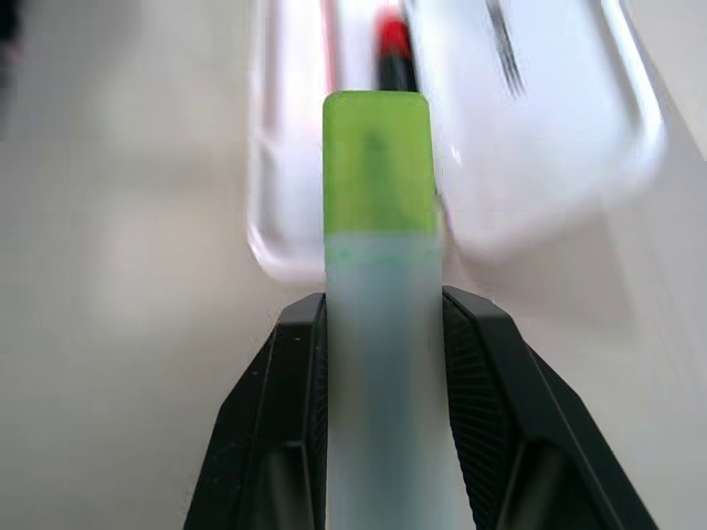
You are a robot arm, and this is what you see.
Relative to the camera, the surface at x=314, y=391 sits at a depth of 6.3cm.
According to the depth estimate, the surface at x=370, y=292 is 8.6cm from the camera.
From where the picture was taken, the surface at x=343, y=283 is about 8.8cm away.
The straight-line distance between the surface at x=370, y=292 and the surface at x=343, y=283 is 0.6cm.
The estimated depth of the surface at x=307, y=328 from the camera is 7.5cm.
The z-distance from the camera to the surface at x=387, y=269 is 8.7cm.
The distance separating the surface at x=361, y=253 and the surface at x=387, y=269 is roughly 0.6cm.
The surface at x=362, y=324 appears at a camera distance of 8.5cm.
